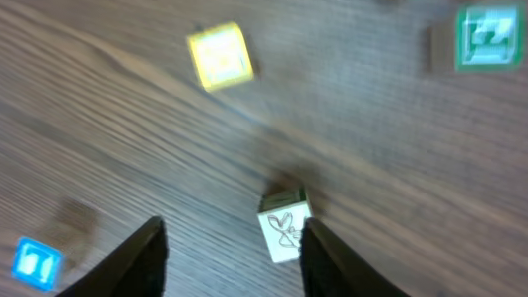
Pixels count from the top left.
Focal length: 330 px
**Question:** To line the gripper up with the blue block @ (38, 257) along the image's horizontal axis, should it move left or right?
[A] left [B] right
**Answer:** A

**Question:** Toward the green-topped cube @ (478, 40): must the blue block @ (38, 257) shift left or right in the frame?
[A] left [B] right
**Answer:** B

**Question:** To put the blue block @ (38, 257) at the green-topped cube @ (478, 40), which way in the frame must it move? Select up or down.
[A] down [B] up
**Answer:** B

